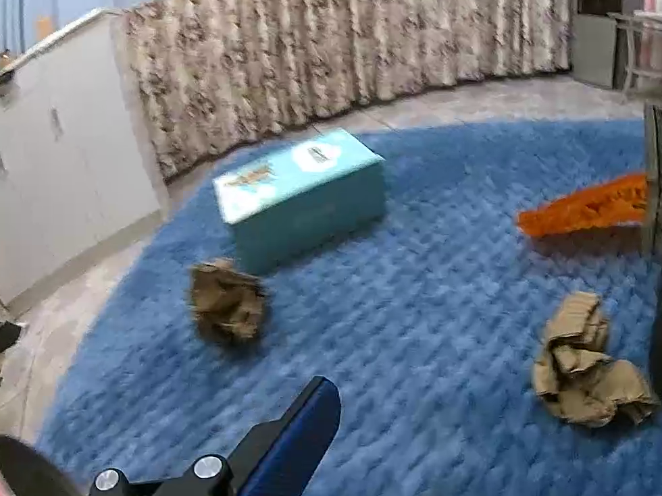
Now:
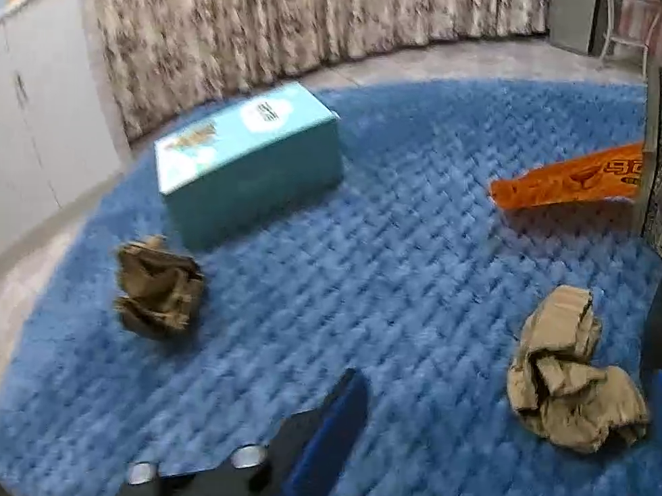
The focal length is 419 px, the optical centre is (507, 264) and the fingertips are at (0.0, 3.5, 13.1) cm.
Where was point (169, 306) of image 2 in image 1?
[236, 318]
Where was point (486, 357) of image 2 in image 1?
[516, 358]
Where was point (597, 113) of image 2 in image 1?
[613, 146]
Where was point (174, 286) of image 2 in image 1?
[241, 302]
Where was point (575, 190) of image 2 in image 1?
[592, 217]
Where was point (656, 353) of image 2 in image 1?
[661, 351]
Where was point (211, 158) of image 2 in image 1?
[271, 194]
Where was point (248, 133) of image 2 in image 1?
[303, 173]
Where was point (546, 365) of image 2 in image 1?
[561, 352]
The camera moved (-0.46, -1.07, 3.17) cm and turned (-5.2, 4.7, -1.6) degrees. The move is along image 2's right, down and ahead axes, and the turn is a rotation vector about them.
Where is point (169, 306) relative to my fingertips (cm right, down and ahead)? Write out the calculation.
Match in image 1: (236, 318)
Lens distortion: noticeable, but triangulation still works here
Corrected for the turn = (236, 318) rotated by (5.2, -4.7, 1.6) degrees = (186, 273)
Parallax in y = 273 − 306 = -33 px
Pixels from centre = 273 − 264 = 9 px
Depth = (focal length × move down − pixels from centre × move ahead) ÷ parallax = (419 × (-1.07) − 9 × 3.17) ÷ (-33) = (-448.33 − 28.53) ÷ (-33) = -476.86 ÷ (-33) = 14.5 cm
Right of the camera ≈ -15.6 cm
Down from the camera ≈ 1.9 cm
From the fingertips = (right, down, depth) − fingertips = (-15.6, 1.9, 14.5) − (0.0, 3.5, 13.1) = (-15.6, -1.6, 1.4) cm
Between the fingers? no
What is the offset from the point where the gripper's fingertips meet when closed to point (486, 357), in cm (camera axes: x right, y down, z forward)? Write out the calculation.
Match in image 1: (516, 358)
Lens distortion: small
Corrected for the turn = (516, 358) rotated by (5.2, -4.7, 1.6) degrees = (480, 319)
Parallax in y = 319 − 357 = -38 px
Pixels from centre = 319 − 264 = 55 px
Depth = (focal length × move down − pixels from centre × move ahead) ÷ parallax = (419 × (-1.07) − 55 × 3.17) ÷ (-38) = (-448.33 − 174.35) ÷ (-38) = -622.68 ÷ (-38) = 16.4 cm
Right of the camera = (x − centre x) × depth ÷ focal length = (486 − 507) × 16.4 ÷ 419 = -0.8 cm
Down from the camera = (y − centre y) × depth ÷ focal length = (357 − 264) × 16.4 ÷ 419 = 3.6 cm
From the fingertips = (right, down, depth) − fingertips = (-0.8, 3.6, 16.4) − (0.0, 3.5, 13.1) = (-0.8, 0.1, 3.3) cm
Between the fingers? no
